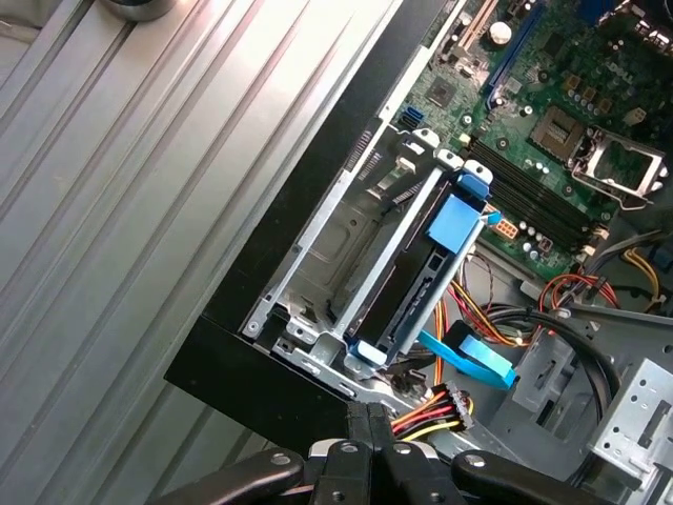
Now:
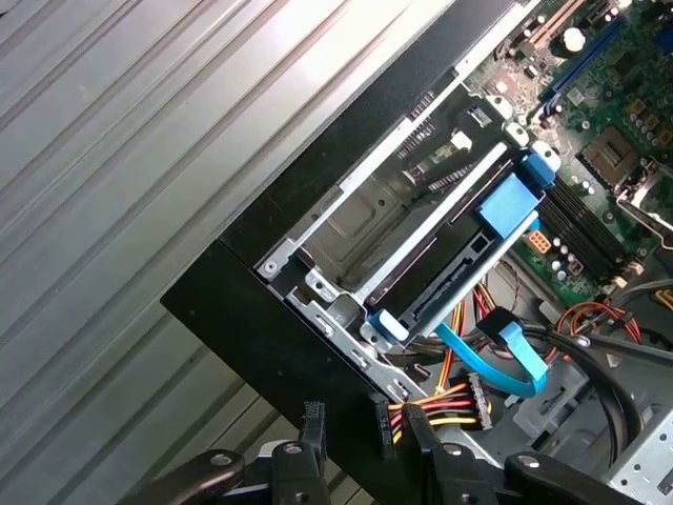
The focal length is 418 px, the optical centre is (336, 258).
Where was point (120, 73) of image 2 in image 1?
[88, 156]
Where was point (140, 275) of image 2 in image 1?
[147, 336]
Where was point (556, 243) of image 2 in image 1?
[523, 226]
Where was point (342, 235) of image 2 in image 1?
[324, 260]
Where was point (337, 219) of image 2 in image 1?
[317, 247]
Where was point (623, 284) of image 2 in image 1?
[591, 252]
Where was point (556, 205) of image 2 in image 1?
[516, 191]
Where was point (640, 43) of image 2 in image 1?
[564, 21]
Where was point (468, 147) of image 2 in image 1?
[413, 170]
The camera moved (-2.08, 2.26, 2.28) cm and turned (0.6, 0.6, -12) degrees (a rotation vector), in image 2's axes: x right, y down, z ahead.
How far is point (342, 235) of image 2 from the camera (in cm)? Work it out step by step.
In image 1: (324, 260)
Lens distortion: small
With the camera's turn undone = (324, 260) rotated by (-0.6, -0.6, 12) degrees = (319, 261)
Shift in y = 261 - 235 = 26 px
Pixels from centre = 261 - 258 = 3 px
Depth = (focal length * move down - pixels from centre * move ahead) / shift = (418 * 2.26 - 3 * 2.28) / 26 = (944.68 - 6.84) / 26 = 937.84 / 26 = 36.1 cm
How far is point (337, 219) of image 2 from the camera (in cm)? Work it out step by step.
In image 1: (317, 247)
Lens distortion: small
With the camera's turn undone = (317, 247) rotated by (-0.6, -0.6, 12) degrees = (315, 247)
Shift in y = 247 - 219 = 28 px
Pixels from centre = 247 - 258 = -11 px
Depth = (focal length * move down - pixels from centre * move ahead) / shift = (418 * 2.26 - (-11) * 2.28) / 28 = (944.68 - (-25.08)) / 28 = 969.76 / 28 = 34.6 cm
